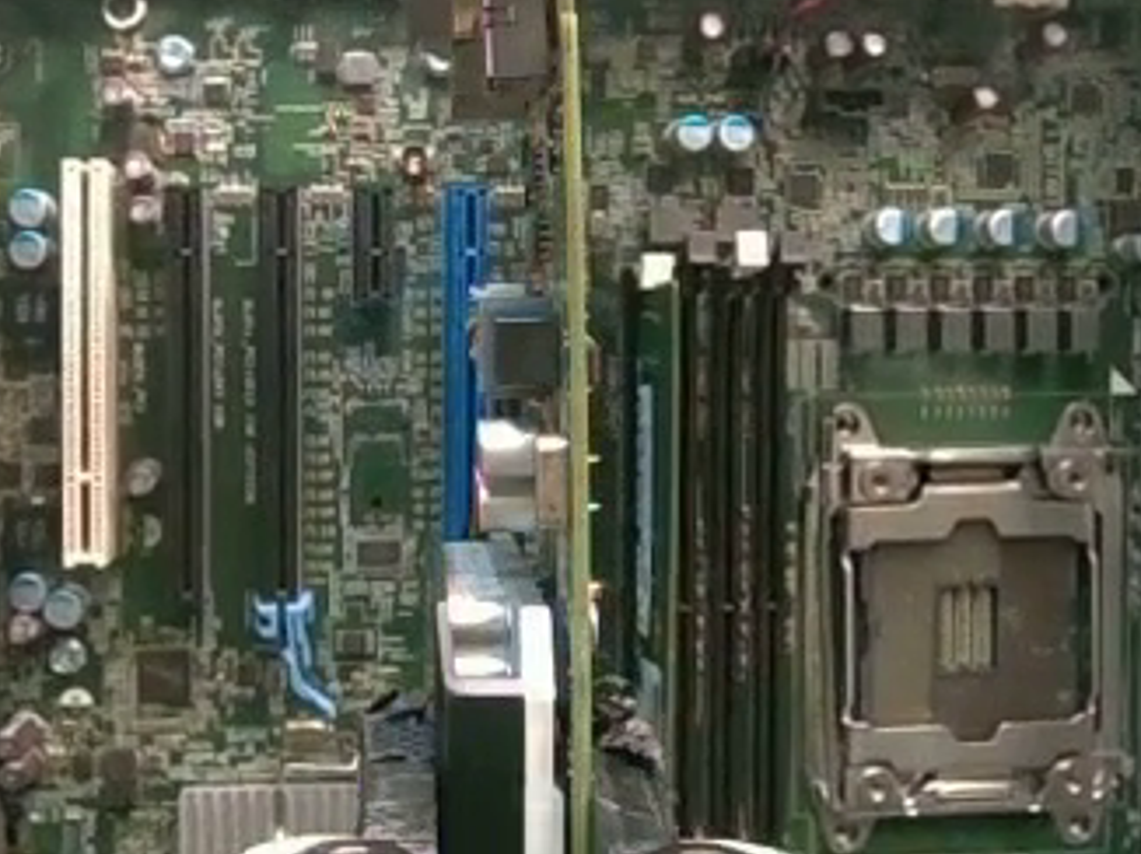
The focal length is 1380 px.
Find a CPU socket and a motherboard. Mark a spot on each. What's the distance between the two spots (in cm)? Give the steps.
CPU socket: at (974, 565), depth ≈ 31.5 cm
Motherboard: at (911, 218), depth ≈ 31.3 cm
Offset across the image ≈ 8.1 cm
Depth offset = 31.5 - 31.3 = 0.2 cm
Distance = √(offset across the image² + depth offset²) = √(8.1² + 0.2²) = 8.1 cm
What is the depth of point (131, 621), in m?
0.304
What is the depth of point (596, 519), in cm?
31.2
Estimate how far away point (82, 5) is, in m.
0.302
